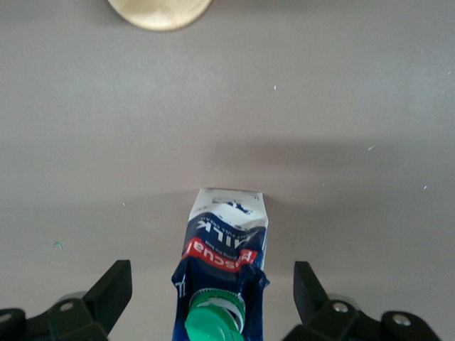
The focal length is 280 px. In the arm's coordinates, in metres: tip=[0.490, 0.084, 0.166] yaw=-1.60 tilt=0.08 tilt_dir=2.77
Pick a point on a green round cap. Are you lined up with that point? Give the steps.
Green round cap: pixel (209, 322)
Going straight down, the gripper lands at: (212, 277)
Error right in the image ≈ 0.000 m
Error up in the image ≈ -0.010 m
Image right, in the arm's axes = (cos(yaw), sin(yaw)) = (cos(-1.60), sin(-1.60)) = (-0.029, -1.000)
Image up, in the arm's axes = (-sin(yaw), cos(yaw)) = (1.000, -0.029)
Move = error right × image right + error up × image up = 0.000 × (-0.029, -1.000) + (-0.010) × (1.000, -0.029) = (-0.010, 0.000) m
New position = tip + move = (0.490, 0.084) + (-0.010, 0.000) = (0.480, 0.084) m
Distance to move = √((-0.010)² + 0.000²) = 0.010 m
Lined up (within 0.02 m)? 0.010 < 0.02, so yes
